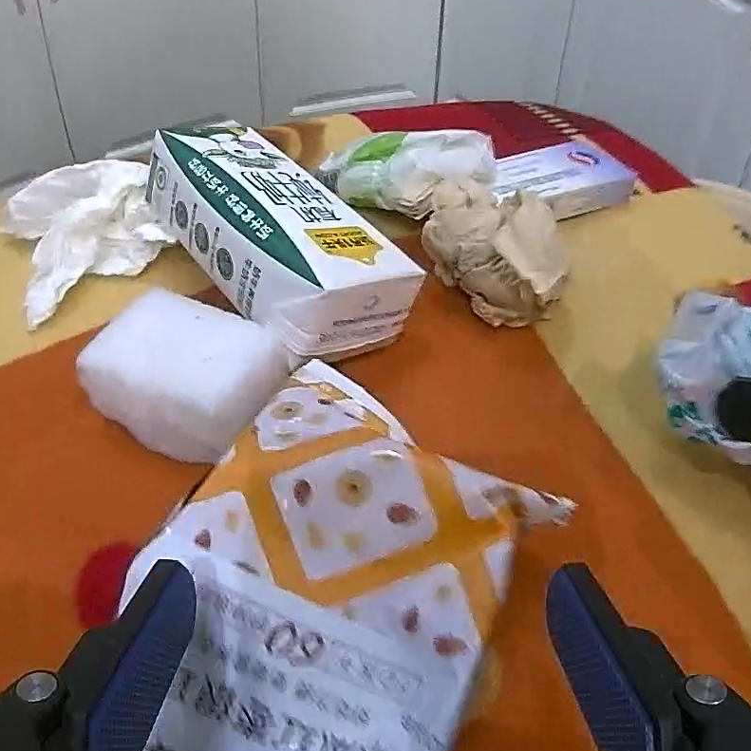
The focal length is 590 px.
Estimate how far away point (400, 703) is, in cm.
11.9
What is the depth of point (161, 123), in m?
1.146
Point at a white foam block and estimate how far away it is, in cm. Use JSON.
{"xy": [179, 371], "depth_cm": 16.3}
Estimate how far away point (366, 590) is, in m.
0.131
